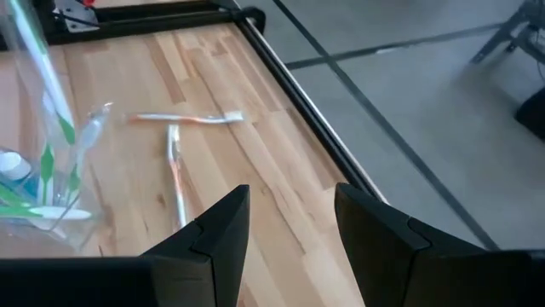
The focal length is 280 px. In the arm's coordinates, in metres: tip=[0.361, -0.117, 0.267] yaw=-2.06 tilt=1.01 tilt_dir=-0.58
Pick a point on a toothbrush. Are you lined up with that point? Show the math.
Toothbrush: at (173, 137)
Going straight down, the gripper lands at: (245, 305)
Gap right in the picture ≈ -0.127 m
Gap up in the picture ≈ 0.225 m
Picture right, in the arm's axes = (cos(yaw), sin(yaw)) = (cos(-2.06), sin(-2.06)) = (-0.470, -0.883)
Picture up, in the arm's axes = (-sin(yaw), cos(yaw)) = (0.883, -0.470)
Move = gap right × picture right + gap up × picture up = -0.127 × (-0.470, -0.883) + 0.225 × (0.883, -0.470) = (0.258, 0.006) m
Target = tip + move = (0.361, -0.117) + (0.258, 0.006) = (0.619, -0.111) m
Length of the move = √(0.258² + 0.006²) = 0.258 m
Lined up (within 0.02 m)? 0.258 ≥ 0.02, so no
